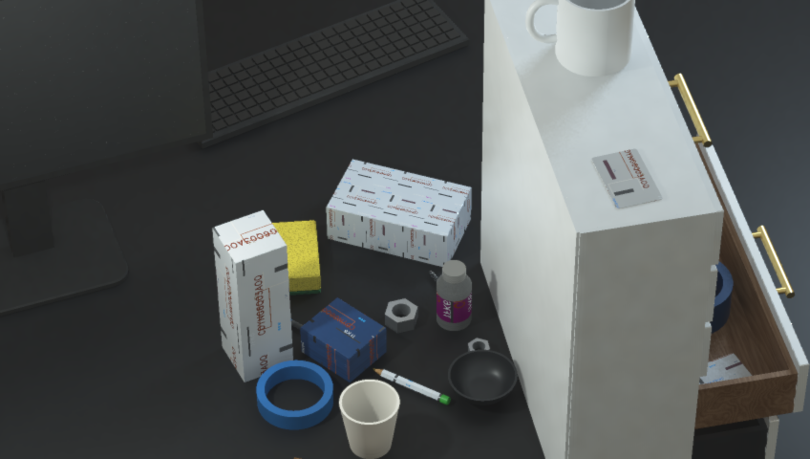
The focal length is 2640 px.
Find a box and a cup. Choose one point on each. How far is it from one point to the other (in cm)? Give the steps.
Box: pixel (398, 212), depth ≈ 348.4 cm
Cup: pixel (370, 417), depth ≈ 327.9 cm
Gap across the image ≈ 25.8 cm
Depth gap = 348.4 - 327.9 = 20.5 cm
Total distance = √(gap across the image² + depth gap²) = √(25.8² + 20.5²) = 33.0 cm
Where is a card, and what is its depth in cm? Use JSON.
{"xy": [627, 178], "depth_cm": 293.1}
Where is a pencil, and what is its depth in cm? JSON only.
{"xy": [414, 386], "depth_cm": 333.0}
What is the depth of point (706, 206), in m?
2.899
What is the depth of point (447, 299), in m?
3.373
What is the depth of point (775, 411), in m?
3.167
